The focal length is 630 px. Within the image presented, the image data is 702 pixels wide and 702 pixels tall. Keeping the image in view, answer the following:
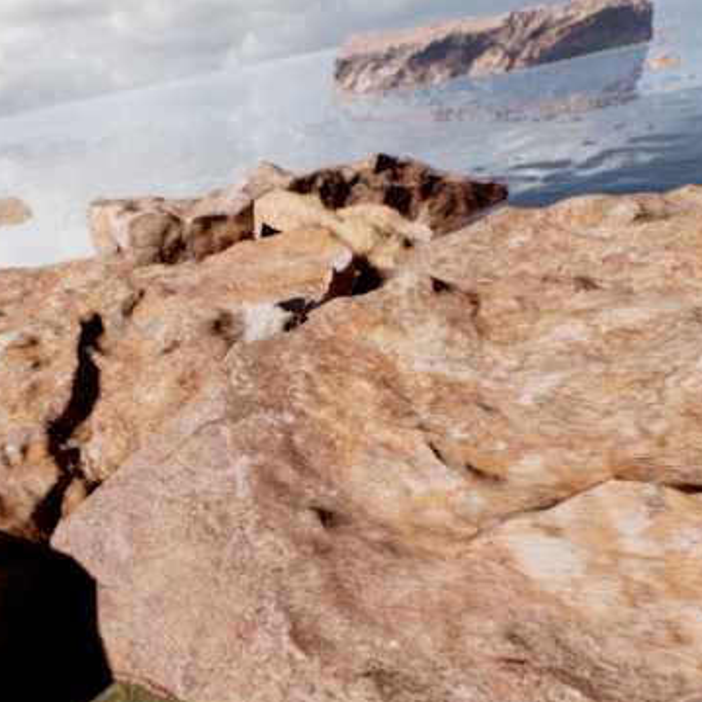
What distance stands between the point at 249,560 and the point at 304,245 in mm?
39917

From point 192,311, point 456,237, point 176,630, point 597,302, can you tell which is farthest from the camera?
point 456,237

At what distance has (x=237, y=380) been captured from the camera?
2950 centimetres

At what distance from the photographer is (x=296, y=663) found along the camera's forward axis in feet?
53.5

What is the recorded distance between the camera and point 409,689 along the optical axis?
596 inches

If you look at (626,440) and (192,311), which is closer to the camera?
(626,440)

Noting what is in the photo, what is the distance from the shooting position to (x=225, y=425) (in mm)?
26435

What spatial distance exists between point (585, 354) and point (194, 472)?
730 inches

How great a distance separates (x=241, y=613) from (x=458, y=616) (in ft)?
21.7

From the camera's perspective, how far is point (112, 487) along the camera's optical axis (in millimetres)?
27410

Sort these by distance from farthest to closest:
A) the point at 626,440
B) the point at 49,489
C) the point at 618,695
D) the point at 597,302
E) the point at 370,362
1. the point at 597,302
2. the point at 370,362
3. the point at 49,489
4. the point at 626,440
5. the point at 618,695

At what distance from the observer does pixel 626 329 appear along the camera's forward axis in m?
31.8

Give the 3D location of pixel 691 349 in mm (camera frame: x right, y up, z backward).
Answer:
(13451, -77, -27734)

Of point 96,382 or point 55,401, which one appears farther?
point 96,382

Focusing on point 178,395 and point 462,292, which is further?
point 462,292

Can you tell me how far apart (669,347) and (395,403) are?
11.7m

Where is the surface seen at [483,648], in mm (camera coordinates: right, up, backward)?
(3346, -7689, -16215)

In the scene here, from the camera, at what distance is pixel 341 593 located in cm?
1818

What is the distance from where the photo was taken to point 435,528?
21589 millimetres

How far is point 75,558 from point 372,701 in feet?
49.5

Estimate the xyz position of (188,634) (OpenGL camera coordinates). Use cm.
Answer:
(-534, -933, -1932)

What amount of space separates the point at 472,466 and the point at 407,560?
6479mm

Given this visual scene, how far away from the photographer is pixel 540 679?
49.9 feet
